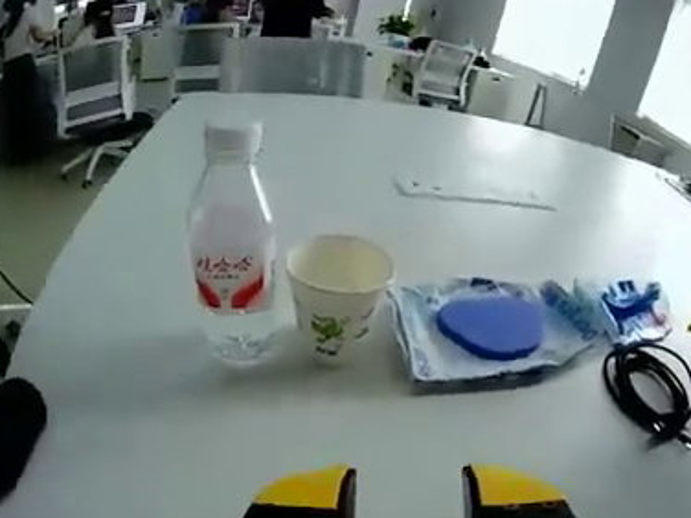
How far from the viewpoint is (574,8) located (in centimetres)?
276.8

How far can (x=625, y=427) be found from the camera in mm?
250

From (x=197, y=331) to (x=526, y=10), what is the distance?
4787mm

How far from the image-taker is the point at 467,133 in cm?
91.3

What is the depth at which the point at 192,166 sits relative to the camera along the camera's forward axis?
0.56m

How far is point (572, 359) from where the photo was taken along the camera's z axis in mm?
316

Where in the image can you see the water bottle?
(234, 269)

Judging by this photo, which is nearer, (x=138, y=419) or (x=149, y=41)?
(x=138, y=419)

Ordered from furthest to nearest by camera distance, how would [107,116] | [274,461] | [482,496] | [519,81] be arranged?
1. [519,81]
2. [107,116]
3. [274,461]
4. [482,496]

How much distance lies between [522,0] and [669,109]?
98.00 inches

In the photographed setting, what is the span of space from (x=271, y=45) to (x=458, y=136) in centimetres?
60.4

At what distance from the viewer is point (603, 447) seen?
0.23 metres

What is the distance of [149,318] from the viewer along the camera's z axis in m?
0.31

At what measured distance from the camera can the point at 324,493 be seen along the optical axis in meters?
0.09

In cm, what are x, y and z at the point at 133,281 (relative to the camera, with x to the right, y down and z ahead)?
(-21.0, 1.7, 34.1)

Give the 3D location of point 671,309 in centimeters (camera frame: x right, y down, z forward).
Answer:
(46.4, 6.2, 41.0)

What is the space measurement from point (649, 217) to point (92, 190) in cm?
264.6

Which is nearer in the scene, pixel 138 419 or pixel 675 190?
pixel 138 419
